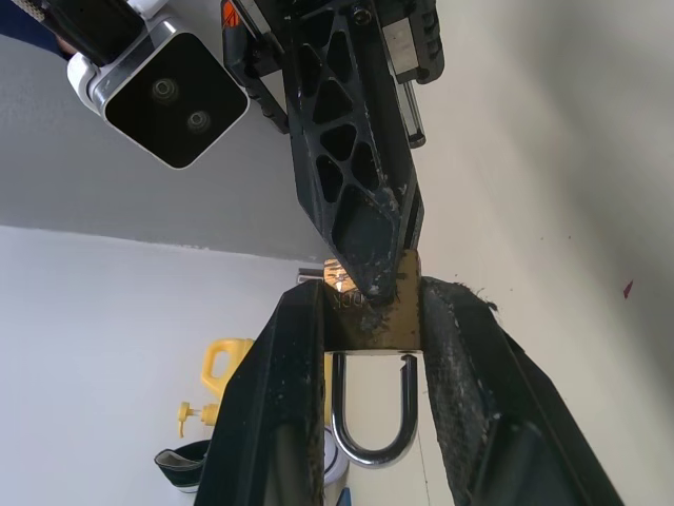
Q: What's the difference between how far the spot at (580, 254) is and how far the spot at (335, 338) is from the camera?
1. 14.3 centimeters
2. 8.4 centimeters
3. 24.1 centimeters
4. 40.7 centimeters
A: 2
Q: Give me the range from the camera to the brass padlock @ (381, 317).
1. 4.4 centimeters
2. 40.9 centimeters
3. 9.3 centimeters
4. 19.5 centimeters
A: 3
Q: Guess how far the spot at (647, 207) is from the lens.
1. 40.6 centimeters
2. 14.9 centimeters
3. 24.6 centimeters
A: 2
